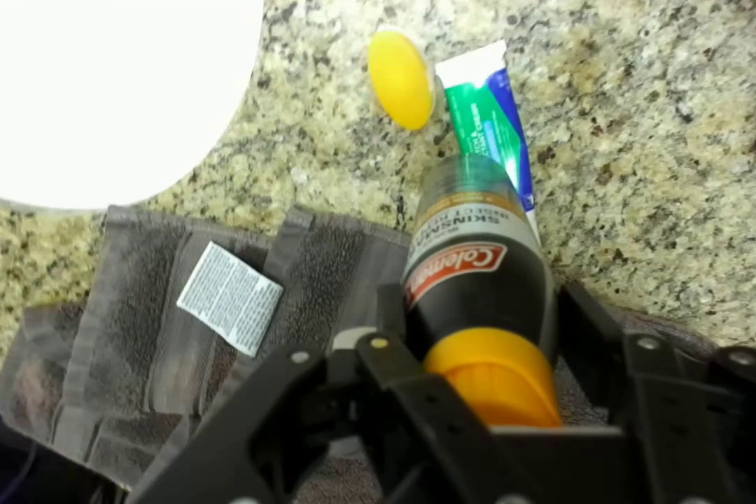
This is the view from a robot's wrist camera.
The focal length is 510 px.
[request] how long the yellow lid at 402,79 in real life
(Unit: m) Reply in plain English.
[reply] Based on the photo, the length of the yellow lid at 402,79 is estimated at 0.036 m.
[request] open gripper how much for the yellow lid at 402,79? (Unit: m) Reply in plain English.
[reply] The breadth of the yellow lid at 402,79 is about 0.020 m.
